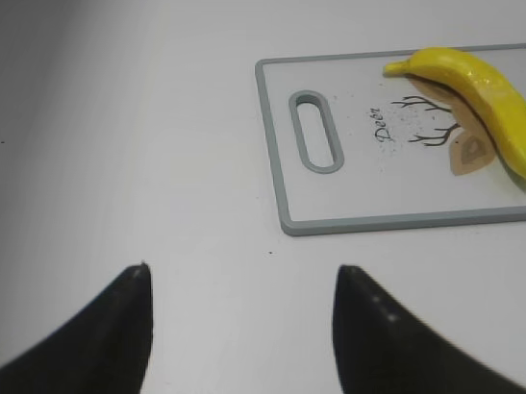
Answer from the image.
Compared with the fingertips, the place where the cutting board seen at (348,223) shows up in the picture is higher.
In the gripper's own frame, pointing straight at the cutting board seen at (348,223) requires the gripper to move down.
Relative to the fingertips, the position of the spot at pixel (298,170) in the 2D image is higher.
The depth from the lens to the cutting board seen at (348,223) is 39.2 centimeters.
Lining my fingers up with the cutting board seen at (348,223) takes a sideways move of 9.1 centimeters to the right.
